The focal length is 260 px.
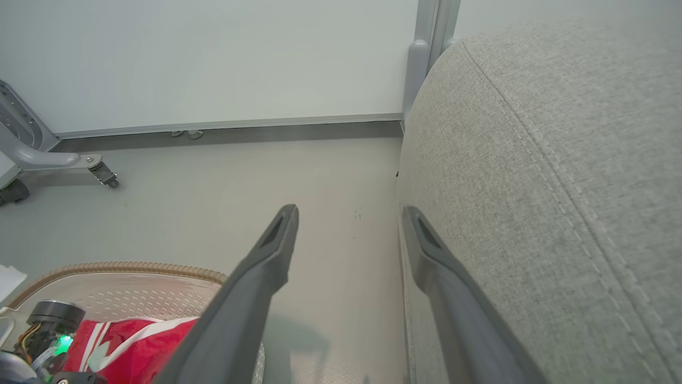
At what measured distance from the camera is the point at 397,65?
0.552 metres

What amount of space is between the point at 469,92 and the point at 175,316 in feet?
1.418

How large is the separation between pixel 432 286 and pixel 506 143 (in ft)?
0.374

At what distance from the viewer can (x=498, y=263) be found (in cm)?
12.4

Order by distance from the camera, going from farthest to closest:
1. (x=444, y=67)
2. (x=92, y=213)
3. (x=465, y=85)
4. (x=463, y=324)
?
(x=92, y=213), (x=444, y=67), (x=465, y=85), (x=463, y=324)

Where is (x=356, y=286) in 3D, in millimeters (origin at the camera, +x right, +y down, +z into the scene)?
(26, 153, 423)

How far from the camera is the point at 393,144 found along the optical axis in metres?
0.663

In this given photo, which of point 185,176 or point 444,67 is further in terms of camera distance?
point 185,176

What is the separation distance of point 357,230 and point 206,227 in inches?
11.94

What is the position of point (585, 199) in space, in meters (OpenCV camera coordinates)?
(0.103, 0.003, 0.106)

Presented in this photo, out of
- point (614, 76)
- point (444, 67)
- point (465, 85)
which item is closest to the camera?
point (614, 76)

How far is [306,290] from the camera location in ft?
1.391

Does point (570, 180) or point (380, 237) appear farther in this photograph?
point (380, 237)

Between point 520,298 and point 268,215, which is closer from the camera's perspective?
point 520,298

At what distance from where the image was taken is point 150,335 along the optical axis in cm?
30.0

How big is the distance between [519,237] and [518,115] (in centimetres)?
7.8

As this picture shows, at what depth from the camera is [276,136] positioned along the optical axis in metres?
0.719

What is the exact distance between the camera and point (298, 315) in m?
0.398

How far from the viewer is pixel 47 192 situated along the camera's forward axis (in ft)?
2.087

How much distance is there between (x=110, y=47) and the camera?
20.45 inches

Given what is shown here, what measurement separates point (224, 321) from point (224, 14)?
592 mm

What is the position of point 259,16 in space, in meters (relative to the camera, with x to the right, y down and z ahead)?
(-0.155, -0.334, 0.488)

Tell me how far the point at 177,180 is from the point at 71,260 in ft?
0.832
